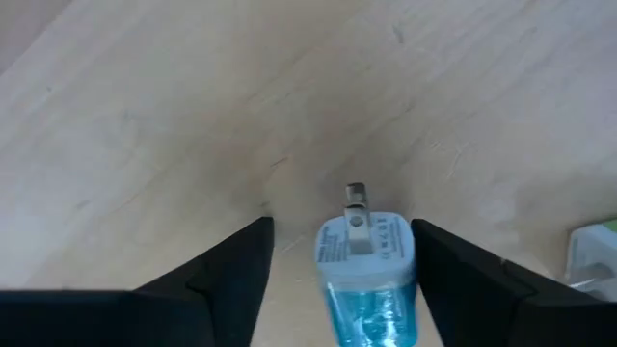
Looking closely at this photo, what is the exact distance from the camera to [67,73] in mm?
85

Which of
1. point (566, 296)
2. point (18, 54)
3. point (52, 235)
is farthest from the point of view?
point (52, 235)

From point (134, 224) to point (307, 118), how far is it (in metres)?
0.068

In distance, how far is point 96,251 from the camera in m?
0.107

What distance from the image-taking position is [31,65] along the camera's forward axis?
84 millimetres

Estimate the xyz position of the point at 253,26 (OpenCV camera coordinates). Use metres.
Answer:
(-0.016, -0.041, 0.084)

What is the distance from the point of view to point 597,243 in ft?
0.360

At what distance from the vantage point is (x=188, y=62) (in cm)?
8.7

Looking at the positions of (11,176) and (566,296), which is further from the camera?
(11,176)

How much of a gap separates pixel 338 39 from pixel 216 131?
4.5cm

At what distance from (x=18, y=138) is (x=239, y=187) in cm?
6.5

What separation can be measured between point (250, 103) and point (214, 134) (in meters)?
0.015

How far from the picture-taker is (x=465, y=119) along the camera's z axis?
0.099m

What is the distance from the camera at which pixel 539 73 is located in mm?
95

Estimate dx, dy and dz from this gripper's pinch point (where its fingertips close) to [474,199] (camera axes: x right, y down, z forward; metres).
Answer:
(0.048, -0.011, 0.001)

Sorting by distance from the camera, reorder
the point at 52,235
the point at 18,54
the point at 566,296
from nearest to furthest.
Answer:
the point at 566,296
the point at 18,54
the point at 52,235

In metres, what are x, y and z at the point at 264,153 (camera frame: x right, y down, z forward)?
(-0.015, -0.007, 0.098)

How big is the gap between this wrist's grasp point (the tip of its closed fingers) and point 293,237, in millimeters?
17

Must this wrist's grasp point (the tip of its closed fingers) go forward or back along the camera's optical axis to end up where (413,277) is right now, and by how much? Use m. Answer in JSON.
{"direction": "back", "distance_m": 0.020}

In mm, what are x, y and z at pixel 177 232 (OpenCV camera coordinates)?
(-46, 19, 107)

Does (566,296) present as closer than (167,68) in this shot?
Yes

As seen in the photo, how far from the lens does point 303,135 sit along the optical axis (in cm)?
9.7

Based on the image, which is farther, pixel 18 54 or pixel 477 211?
pixel 477 211

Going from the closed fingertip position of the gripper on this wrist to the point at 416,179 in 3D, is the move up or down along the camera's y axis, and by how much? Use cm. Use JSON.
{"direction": "up", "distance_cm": 1.8}

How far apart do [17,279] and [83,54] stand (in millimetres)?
85

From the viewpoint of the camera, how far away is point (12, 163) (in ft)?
0.307

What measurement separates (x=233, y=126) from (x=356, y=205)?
0.045 m
